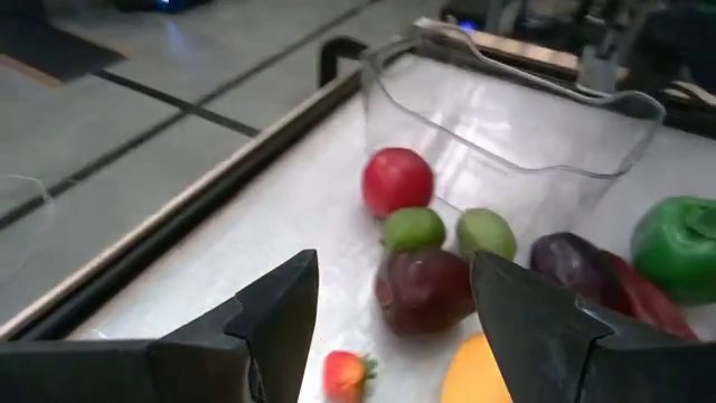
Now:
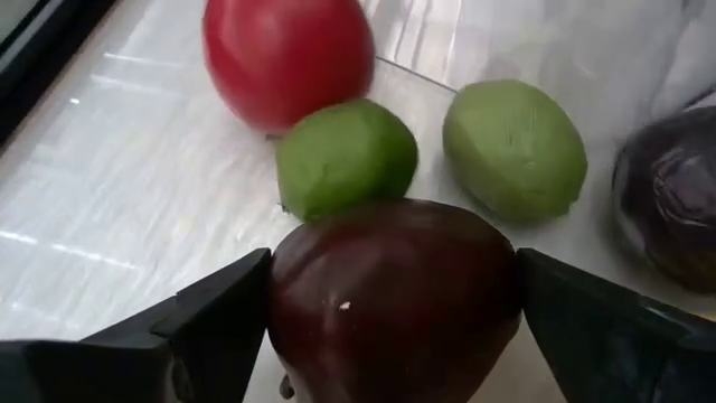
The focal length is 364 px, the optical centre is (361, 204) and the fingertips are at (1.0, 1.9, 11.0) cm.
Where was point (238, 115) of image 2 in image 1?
[368, 203]
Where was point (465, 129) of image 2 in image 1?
[465, 224]
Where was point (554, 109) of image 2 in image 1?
[502, 222]
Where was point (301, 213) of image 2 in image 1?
[392, 245]
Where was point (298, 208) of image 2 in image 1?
[389, 244]
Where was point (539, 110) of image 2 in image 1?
[496, 221]
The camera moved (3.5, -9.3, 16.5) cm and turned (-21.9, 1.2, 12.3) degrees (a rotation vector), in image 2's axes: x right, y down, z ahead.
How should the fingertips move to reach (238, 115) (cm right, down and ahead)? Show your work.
Same point in image 1: (368, 203)
Lens distortion: small
Without the rotation = (368, 203) rotated by (21.9, -1.2, -12.3) degrees = (344, 57)
Disparity in x = 344 − 238 = 106 px
Pixels from centre = 344 − 361 = -17 px
Depth = (focal length × move right − pixels from centre × move ahead) ÷ disparity = (364 × 3.5 − (-17) × 16.5) ÷ 106 = (1274 − (-280.5)) ÷ 106 = 1554.5 ÷ 106 = 14.7 cm
Right of the camera = (x − centre x) × depth ÷ focal length = (238 − 361) × 14.7 ÷ 364 = -5.0 cm
Down from the camera = (y − centre y) × depth ÷ focal length = (115 − 204) × 14.7 ÷ 364 = -3.6 cm
Offset = (right, down, depth) − fingertips = (-5.0, -3.6, 14.7) − (1.0, 1.9, 11.0) = (-6.0, -5.5, 3.7) cm
Is that point where the fingertips would close? no
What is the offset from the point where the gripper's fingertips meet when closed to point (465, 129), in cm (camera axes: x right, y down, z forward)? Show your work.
Same point in image 1: (465, 224)
Lens distortion: small
Without the rotation = (465, 224) rotated by (21.9, -1.2, -12.3) degrees = (450, 58)
Disparity in y = 58 − 129 = -71 px
Pixels from centre = 58 − 204 = -146 px
Depth = (focal length × move down − pixels from centre × move ahead) ÷ disparity = (364 × (-9.3) − (-146) × 16.5) ÷ (-71) = (-3385.2 − (-2409)) ÷ (-71) = -976.2 ÷ (-71) = 13.7 cm
Right of the camera = (x − centre x) × depth ÷ focal length = (465 − 361) × 13.7 ÷ 364 = 3.9 cm
Down from the camera = (y − centre y) × depth ÷ focal length = (129 − 204) × 13.7 ÷ 364 = -2.8 cm
Offset = (right, down, depth) − fingertips = (3.9, -2.8, 13.7) − (1.0, 1.9, 11.0) = (2.9, -4.7, 2.7) cm
Is that point where the fingertips would close? no
